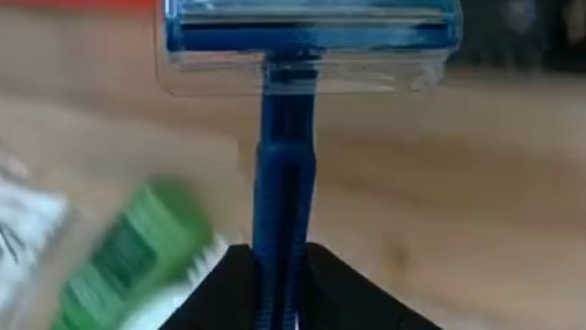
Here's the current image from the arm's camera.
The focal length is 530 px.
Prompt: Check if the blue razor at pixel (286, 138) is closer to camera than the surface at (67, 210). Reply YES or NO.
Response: YES

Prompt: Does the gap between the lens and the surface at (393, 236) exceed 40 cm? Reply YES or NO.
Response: NO

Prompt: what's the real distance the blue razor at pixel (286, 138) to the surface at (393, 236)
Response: From the blue razor at pixel (286, 138) to the surface at (393, 236) it is 13.5 cm.

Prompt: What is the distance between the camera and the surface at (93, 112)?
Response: The surface at (93, 112) is at a depth of 24.8 cm.

